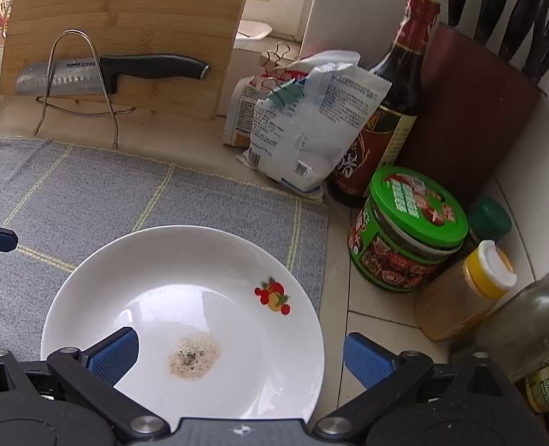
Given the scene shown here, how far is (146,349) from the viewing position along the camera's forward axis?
19.5 centimetres

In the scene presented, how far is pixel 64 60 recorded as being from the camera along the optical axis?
0.297 m

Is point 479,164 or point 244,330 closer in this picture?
point 244,330

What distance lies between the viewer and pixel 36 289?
8.41 inches

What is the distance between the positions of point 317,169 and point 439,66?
0.167m

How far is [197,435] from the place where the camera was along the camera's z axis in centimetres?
4.6

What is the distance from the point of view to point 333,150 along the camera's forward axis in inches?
11.96

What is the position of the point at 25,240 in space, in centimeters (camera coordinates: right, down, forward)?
(-24.2, 1.0, 24.2)

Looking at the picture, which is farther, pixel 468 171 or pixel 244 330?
pixel 468 171

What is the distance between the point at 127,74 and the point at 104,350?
0.309 meters

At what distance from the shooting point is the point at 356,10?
0.305m

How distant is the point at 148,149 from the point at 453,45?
0.353m

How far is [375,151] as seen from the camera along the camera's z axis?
303 millimetres

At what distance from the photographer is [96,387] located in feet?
0.200

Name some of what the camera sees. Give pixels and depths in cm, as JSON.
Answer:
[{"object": "cutting board", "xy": [125, 28], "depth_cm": 28.9}, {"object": "green-lidded jar", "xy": [411, 231], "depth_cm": 24.0}, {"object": "knife block", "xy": [474, 106], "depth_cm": 25.2}, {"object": "sauce bottle", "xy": [393, 101], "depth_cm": 26.6}, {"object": "top plate", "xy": [188, 290], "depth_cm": 23.0}]

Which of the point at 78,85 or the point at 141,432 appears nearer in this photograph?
the point at 141,432

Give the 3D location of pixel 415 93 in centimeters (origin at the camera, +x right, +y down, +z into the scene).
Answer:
(13.4, -12.4, 26.2)

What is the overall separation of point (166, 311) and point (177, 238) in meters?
0.055
